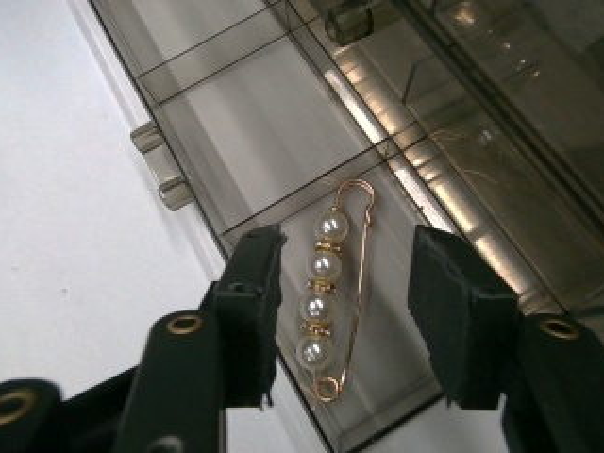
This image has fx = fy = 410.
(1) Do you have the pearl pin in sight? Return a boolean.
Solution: true
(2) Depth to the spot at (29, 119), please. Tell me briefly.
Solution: That's 175mm.
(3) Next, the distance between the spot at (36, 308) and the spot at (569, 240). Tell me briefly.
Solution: approx 168mm
